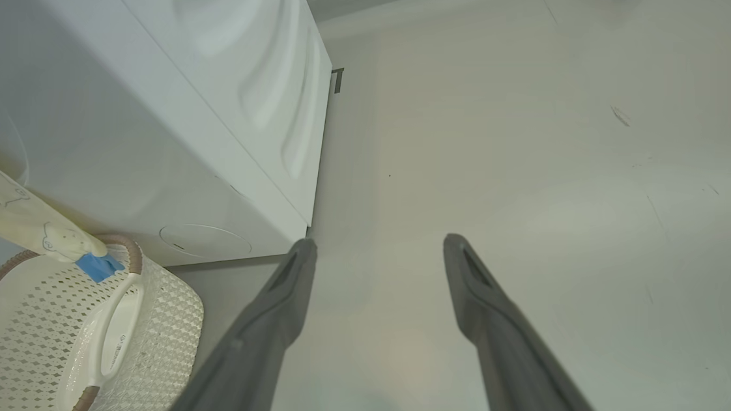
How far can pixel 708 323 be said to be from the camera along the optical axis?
0.291 metres

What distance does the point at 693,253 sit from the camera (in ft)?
1.077

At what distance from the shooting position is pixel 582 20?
0.576 metres

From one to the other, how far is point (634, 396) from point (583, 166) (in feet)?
0.915

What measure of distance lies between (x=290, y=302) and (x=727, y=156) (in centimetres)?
56.5

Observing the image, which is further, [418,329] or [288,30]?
[288,30]

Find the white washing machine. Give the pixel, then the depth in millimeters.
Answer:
(160, 101), 253 millimeters

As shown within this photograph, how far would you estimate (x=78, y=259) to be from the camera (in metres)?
0.427

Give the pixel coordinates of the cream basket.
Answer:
(160, 310)

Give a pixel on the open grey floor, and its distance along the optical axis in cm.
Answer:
(550, 167), 43.9 cm

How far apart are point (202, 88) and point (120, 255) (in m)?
0.271

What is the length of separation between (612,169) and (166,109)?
0.512 m

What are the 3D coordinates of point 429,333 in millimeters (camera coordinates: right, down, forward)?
(75, 148, 367)

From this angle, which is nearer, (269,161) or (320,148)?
(269,161)

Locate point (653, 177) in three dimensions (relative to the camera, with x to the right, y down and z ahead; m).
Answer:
(0.371, -0.036, 0.386)

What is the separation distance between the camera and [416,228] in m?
0.446

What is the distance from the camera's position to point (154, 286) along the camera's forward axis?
385 mm

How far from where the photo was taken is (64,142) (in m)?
0.269

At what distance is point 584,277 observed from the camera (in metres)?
0.352
